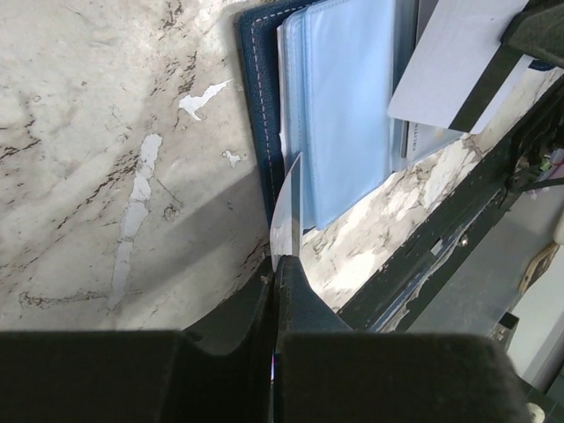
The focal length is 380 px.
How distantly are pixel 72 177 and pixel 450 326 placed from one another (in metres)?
0.494

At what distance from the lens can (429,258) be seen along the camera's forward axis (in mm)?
327

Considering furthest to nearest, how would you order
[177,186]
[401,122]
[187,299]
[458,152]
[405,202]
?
[458,152] → [405,202] → [401,122] → [187,299] → [177,186]

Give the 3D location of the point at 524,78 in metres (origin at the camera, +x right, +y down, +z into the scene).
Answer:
(0.198, -0.108, 0.302)

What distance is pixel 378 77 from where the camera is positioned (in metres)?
0.164

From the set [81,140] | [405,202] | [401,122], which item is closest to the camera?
[81,140]

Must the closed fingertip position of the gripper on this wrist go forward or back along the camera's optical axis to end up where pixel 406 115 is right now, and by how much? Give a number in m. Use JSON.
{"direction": "forward", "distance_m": 0.033}

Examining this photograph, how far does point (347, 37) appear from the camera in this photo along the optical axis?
5.60 inches

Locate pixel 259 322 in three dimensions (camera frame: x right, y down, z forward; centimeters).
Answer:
(-0.5, 2.5, 8.4)

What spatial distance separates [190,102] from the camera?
0.124 metres

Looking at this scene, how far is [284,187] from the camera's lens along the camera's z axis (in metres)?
0.150

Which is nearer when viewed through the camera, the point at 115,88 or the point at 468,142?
the point at 115,88

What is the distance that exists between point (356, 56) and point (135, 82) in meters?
0.085

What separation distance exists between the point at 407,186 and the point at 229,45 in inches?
6.36

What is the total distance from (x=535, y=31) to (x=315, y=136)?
0.316ft

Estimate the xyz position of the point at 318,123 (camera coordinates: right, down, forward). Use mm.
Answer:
(15, -35, 151)

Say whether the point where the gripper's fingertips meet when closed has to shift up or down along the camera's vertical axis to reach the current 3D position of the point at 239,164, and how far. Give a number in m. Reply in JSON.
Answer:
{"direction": "up", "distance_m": 0.038}

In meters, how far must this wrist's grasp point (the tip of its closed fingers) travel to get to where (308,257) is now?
0.059

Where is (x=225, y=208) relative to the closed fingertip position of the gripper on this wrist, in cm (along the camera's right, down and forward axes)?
(-2.1, -2.2, 0.3)

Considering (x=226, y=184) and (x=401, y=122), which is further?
(x=401, y=122)

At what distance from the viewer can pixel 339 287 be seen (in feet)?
0.799

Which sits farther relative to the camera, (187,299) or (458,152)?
(458,152)

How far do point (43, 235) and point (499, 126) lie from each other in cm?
32.8

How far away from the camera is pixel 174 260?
146mm

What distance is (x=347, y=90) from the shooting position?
15.5 centimetres

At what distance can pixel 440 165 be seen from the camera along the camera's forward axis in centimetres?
26.6

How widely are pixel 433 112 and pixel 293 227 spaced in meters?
0.088
